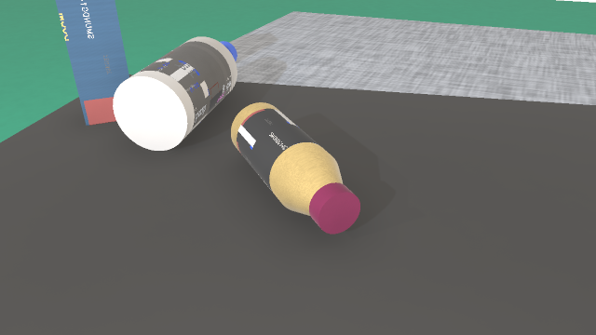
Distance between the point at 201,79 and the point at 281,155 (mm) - 154 millimetres
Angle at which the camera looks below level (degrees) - 29°
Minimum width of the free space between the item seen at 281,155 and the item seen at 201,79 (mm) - 40 millimetres
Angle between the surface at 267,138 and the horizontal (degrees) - 35°
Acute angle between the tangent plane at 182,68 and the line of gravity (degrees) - 60°
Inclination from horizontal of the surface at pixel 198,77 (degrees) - 55°
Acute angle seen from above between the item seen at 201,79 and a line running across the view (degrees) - 77°
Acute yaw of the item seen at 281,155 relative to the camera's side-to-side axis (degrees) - 65°
